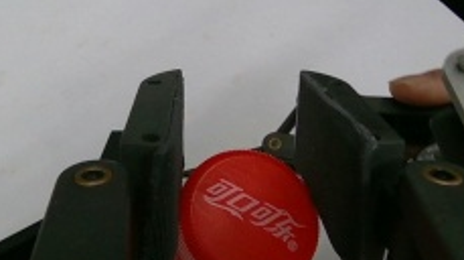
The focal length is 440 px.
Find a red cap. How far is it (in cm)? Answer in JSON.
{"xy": [248, 240], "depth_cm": 9.1}
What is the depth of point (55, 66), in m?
0.296
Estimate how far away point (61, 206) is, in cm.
6.8
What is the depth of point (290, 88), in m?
0.343
